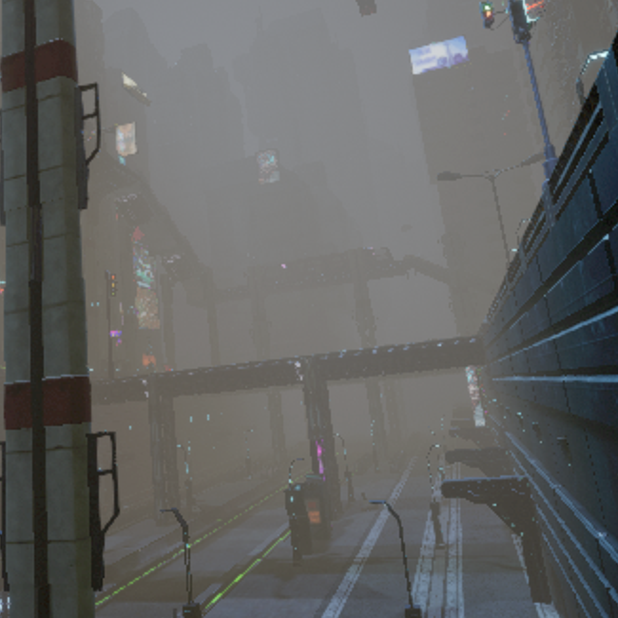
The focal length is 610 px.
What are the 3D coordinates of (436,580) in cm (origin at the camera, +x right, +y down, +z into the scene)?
(580, 1280, 3125)

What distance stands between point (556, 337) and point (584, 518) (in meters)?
4.47

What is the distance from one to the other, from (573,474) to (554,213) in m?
6.92

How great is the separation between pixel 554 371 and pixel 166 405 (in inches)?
1689

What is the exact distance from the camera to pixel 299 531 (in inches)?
1493

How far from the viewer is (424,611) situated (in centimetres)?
2746

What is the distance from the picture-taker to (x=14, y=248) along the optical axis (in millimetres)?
14866

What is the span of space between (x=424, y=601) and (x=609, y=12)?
47275 millimetres

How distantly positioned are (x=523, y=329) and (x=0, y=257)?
64.2 meters

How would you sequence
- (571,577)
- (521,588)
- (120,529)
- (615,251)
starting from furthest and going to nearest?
(120,529)
(521,588)
(571,577)
(615,251)

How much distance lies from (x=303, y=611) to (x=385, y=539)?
13.0 m

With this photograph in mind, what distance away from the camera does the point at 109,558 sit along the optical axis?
40.4 meters

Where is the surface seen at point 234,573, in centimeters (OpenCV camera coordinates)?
(-454, 1507, 3624)

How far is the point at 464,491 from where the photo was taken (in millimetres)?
28449

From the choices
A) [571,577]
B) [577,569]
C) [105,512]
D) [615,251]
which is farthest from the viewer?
[105,512]

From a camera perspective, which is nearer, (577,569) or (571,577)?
(577,569)

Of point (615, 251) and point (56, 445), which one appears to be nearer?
point (615, 251)

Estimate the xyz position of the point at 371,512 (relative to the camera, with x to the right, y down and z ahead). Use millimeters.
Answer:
(4395, 15300, 48962)

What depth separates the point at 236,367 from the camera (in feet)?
175

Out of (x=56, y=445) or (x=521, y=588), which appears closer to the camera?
(x=56, y=445)

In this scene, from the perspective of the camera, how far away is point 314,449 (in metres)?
43.6

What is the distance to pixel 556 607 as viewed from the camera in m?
27.0

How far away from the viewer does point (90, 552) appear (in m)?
13.8
